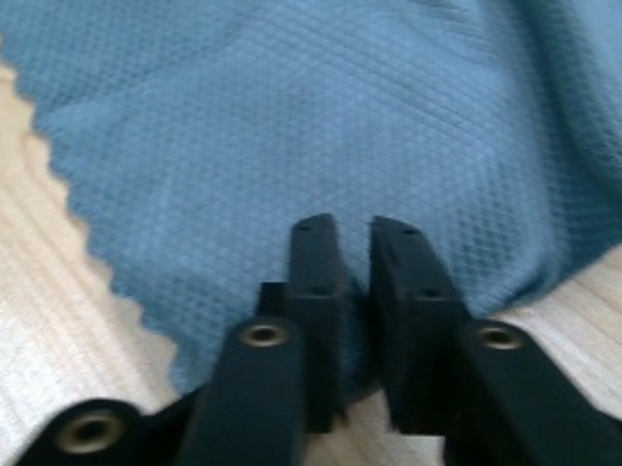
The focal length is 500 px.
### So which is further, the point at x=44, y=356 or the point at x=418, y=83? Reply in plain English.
The point at x=418, y=83 is deeper.

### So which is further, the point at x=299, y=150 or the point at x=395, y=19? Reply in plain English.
The point at x=395, y=19 is deeper.

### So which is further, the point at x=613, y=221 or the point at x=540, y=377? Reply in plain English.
The point at x=613, y=221 is deeper.

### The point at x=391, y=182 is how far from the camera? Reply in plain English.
Roughly 11.0cm from the viewpoint.

